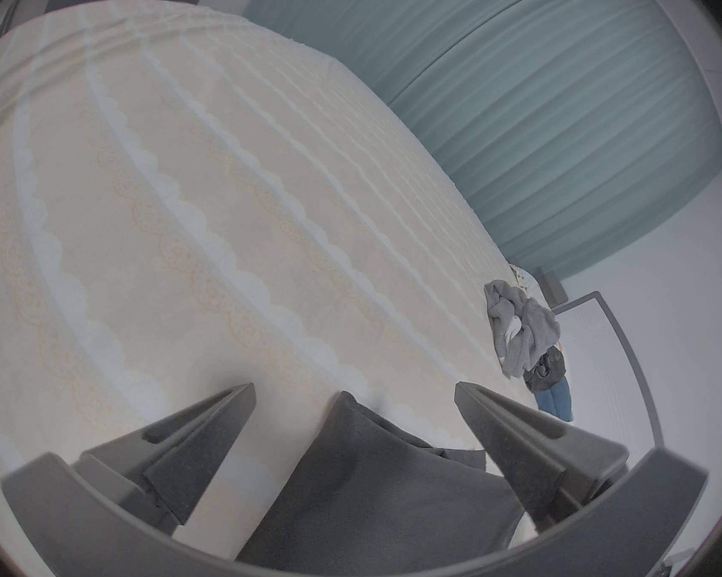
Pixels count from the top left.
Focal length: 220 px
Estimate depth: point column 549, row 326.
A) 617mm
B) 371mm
B) 371mm
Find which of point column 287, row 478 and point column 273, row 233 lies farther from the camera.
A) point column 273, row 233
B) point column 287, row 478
A) point column 273, row 233
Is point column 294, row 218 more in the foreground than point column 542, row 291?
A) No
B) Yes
B) Yes
